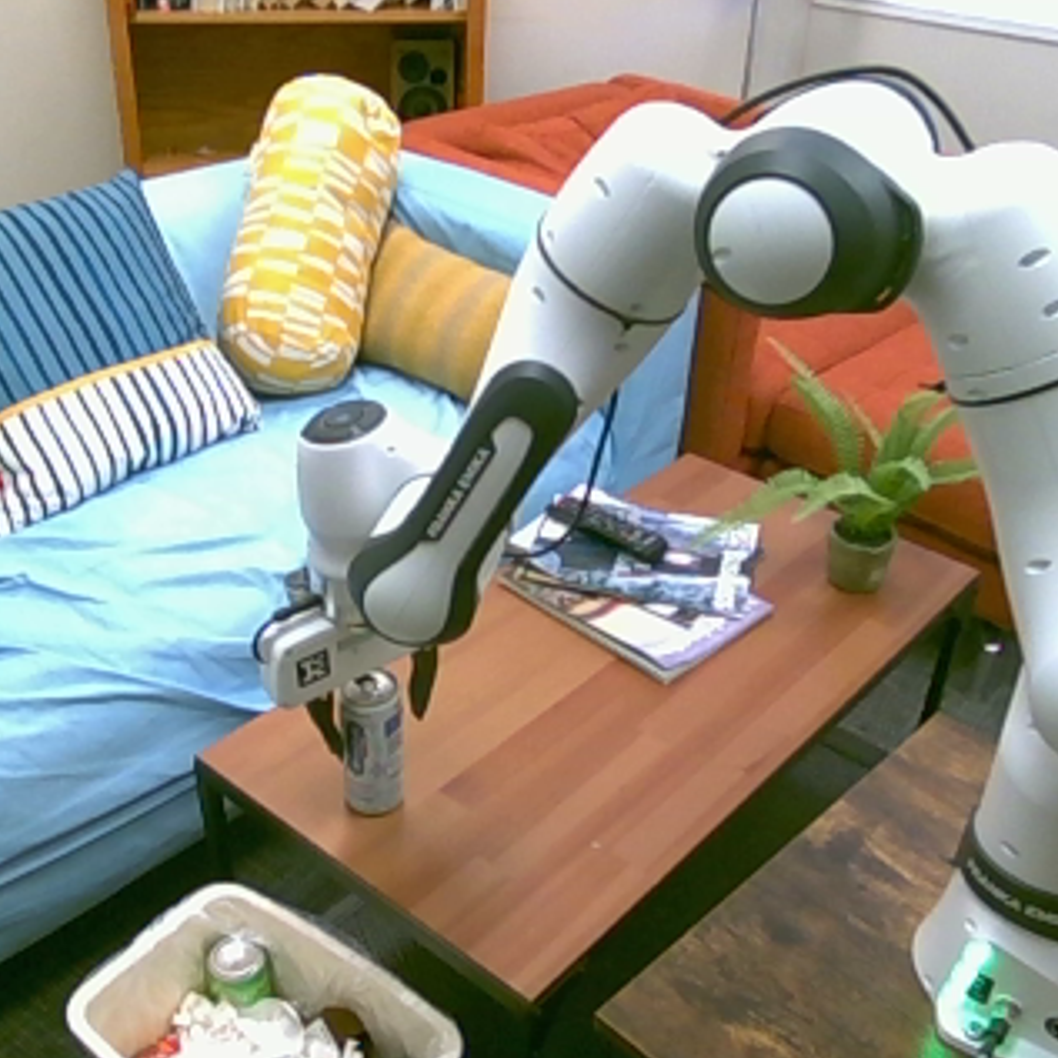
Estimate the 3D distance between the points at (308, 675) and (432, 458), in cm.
23.2
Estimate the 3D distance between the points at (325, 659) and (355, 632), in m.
0.03
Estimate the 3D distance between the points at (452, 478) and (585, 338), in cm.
13.1
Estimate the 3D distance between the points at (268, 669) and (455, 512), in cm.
28.5
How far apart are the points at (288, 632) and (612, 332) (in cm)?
40.0
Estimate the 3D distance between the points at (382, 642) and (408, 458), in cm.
20.5
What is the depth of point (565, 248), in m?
0.84
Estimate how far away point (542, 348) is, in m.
0.86
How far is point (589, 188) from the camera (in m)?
0.82
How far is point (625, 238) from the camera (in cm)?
81.0
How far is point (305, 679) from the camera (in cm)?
113.2
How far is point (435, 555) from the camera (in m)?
0.94
